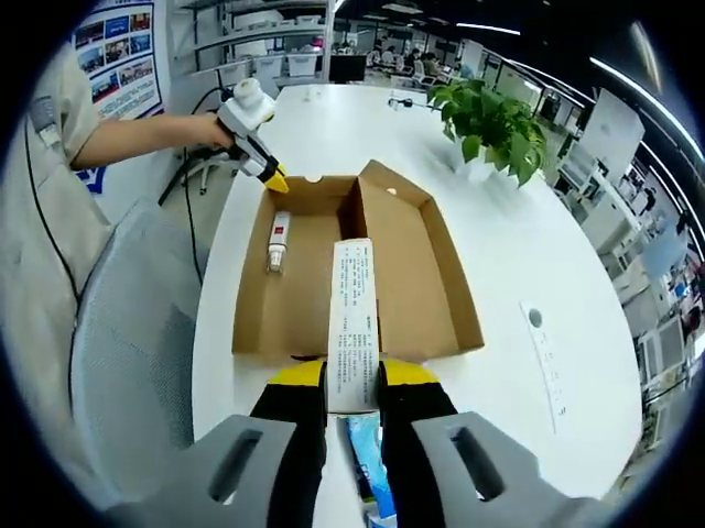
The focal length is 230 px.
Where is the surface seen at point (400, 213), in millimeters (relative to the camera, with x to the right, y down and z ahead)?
(81, -80, 393)

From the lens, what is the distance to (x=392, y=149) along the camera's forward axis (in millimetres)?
654

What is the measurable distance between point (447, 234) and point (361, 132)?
0.537 m

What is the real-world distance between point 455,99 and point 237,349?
68.2 centimetres

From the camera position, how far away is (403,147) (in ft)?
2.189

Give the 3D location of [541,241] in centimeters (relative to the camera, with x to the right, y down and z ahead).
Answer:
(51.3, -5.1, 48.2)

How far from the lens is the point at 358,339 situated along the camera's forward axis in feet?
0.398

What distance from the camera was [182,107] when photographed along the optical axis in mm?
1293

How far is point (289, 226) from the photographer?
41.6 cm

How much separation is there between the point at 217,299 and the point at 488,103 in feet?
2.193

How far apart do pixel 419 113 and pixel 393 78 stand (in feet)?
15.465

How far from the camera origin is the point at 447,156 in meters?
0.673

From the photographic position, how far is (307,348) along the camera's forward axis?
0.292m

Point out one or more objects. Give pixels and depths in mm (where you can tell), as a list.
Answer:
- long white printed carton (353, 319): 129 mm
- grey mesh chair (121, 363)
- potted green plant (490, 116): 400 mm
- blue packet (365, 468)
- red label (279, 230): 372 mm

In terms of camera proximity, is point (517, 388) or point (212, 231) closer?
point (517, 388)

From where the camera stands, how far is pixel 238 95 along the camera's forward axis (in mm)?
216

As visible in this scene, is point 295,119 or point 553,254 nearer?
point 553,254
